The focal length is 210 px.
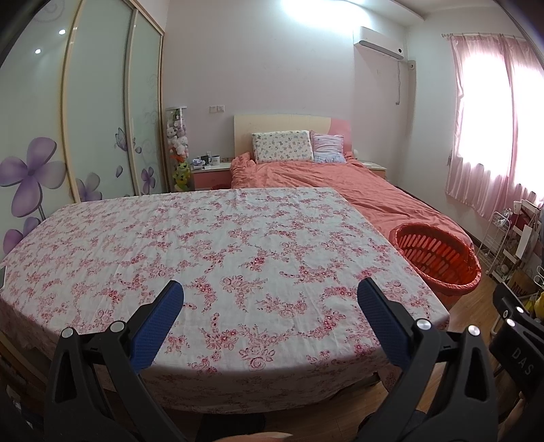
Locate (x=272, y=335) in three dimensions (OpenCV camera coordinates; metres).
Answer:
(0.001, 0.139, 0.232)

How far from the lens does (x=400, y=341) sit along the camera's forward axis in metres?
0.063

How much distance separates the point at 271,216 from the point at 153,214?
1.078 ft

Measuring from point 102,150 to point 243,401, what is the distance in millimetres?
1584

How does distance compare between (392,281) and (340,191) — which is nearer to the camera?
(392,281)

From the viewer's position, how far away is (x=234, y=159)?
2.206 metres

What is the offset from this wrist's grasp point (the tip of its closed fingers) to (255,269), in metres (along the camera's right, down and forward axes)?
(-0.026, 0.044, 0.213)

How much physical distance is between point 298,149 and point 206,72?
147.2 centimetres

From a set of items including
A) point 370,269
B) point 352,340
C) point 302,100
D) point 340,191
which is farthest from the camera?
point 302,100

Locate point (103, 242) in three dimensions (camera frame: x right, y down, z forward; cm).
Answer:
(-40.0, 4.9, 38.3)

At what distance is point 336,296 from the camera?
29.0cm

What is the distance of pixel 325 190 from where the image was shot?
707 mm

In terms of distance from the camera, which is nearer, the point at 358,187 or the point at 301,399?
the point at 301,399

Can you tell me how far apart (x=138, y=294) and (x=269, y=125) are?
2378 millimetres

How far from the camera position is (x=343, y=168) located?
2.126 meters

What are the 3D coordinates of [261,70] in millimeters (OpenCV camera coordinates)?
(-108, -1817, 2043)

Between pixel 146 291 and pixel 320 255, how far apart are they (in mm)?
311

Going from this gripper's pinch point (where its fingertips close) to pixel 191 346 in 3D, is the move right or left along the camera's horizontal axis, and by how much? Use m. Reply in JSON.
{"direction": "left", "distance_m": 0.095}

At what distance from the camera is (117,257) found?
34.3 cm

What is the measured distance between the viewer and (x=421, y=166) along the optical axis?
2.476 metres

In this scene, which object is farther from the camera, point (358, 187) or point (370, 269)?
point (358, 187)

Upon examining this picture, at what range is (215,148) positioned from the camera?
2.384m

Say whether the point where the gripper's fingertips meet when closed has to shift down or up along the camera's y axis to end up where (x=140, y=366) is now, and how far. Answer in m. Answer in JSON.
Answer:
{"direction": "down", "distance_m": 0.023}

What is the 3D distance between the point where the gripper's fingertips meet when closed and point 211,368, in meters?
0.154

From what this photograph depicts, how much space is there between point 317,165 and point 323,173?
0.260 m

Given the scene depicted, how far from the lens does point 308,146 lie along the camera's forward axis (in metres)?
2.297

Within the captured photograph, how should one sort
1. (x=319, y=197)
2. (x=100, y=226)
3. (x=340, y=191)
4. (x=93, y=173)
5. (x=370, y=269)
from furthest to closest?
(x=340, y=191) > (x=93, y=173) > (x=319, y=197) > (x=100, y=226) > (x=370, y=269)
